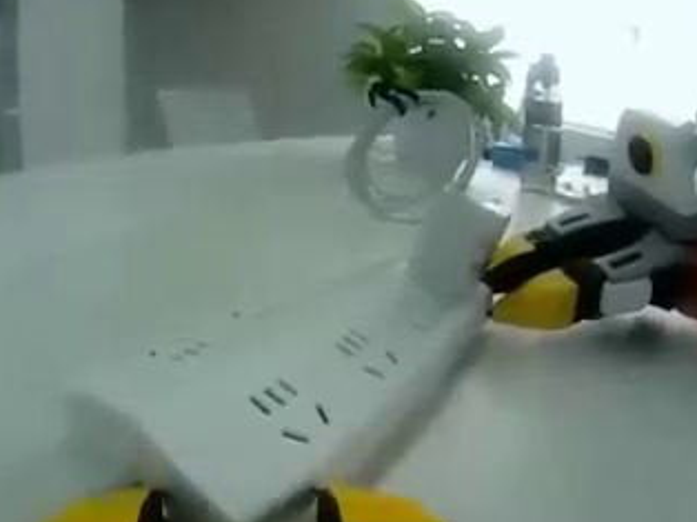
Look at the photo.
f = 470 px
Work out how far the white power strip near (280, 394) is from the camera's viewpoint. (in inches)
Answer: It's about 5.4 in away.
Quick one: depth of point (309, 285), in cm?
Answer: It's roughly 29.6 cm from the lens.
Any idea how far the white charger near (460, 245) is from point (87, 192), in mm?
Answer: Roughly 529 mm.
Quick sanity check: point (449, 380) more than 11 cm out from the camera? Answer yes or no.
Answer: yes
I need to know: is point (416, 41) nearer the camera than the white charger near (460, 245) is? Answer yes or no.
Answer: no
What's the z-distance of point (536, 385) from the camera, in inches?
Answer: The depth is 8.4 in.
